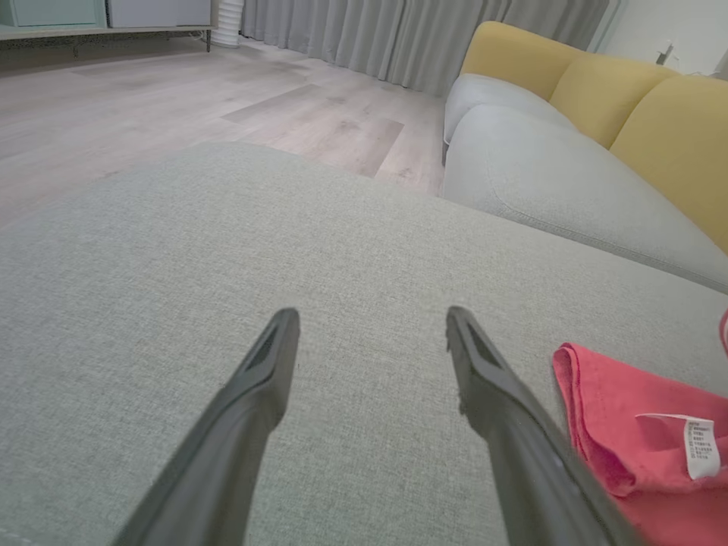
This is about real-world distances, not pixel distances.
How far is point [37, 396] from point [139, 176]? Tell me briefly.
Best guess: 25.6 cm.
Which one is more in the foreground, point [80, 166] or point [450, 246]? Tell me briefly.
The nearer one is point [450, 246].
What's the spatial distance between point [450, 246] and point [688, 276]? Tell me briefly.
About 56.3 cm.
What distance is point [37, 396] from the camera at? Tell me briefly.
It's roughly 18.4 cm from the lens.
